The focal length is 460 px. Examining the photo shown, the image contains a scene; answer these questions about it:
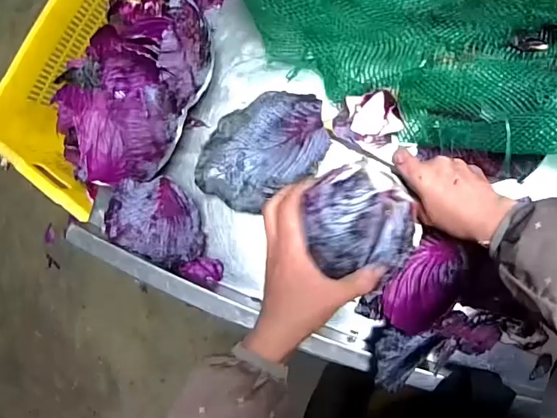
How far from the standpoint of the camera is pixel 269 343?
36.2 cm

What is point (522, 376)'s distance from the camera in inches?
17.54

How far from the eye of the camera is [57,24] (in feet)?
2.713

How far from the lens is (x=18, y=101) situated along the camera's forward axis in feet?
2.813

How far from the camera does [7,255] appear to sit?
141.4 cm

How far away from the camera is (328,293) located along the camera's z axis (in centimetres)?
36.3

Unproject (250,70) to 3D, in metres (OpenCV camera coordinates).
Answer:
(-0.032, -0.154, 0.498)

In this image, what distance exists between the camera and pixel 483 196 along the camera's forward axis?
1.214ft

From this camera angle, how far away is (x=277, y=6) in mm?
398

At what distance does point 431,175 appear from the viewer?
1.318 feet
